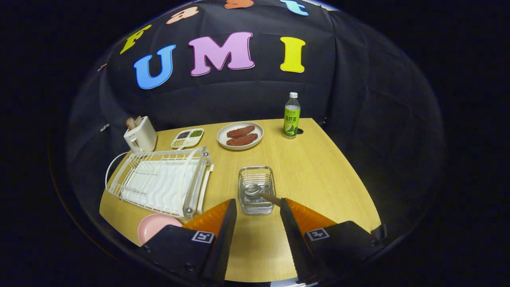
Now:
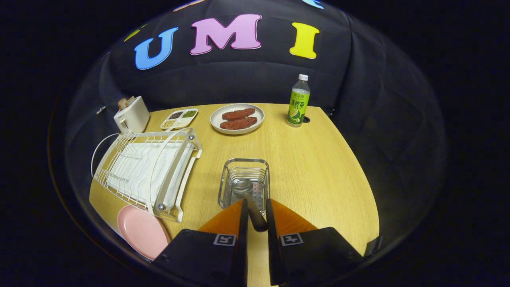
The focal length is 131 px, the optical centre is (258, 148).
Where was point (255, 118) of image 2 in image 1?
[255, 135]
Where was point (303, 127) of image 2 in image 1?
[297, 138]
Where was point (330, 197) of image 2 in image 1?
[325, 193]
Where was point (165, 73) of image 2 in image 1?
[168, 94]
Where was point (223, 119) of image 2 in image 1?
[228, 137]
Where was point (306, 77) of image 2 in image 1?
[295, 95]
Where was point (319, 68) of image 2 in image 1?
[308, 81]
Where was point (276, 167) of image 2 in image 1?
[278, 173]
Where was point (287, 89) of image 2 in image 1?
[280, 105]
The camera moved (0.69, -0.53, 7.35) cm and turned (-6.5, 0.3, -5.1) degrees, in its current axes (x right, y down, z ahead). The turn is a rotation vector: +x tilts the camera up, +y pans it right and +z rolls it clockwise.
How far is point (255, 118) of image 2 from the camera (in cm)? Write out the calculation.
Same point in image 1: (255, 135)
Lens distortion: small
Without the rotation = (255, 135) rotated by (6.5, -0.3, 5.1) degrees = (256, 120)
Shift in y = 120 - 118 = 2 px, too small to triangulate
Depth by eye: about 42.9 cm
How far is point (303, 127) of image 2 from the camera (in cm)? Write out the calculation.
Same point in image 1: (297, 138)
Lens distortion: small
Without the rotation = (297, 138) rotated by (6.5, -0.3, 5.1) degrees = (298, 126)
Shift in x = 298 - 303 = -5 px, too small to triangulate
Depth by eye: about 43.9 cm
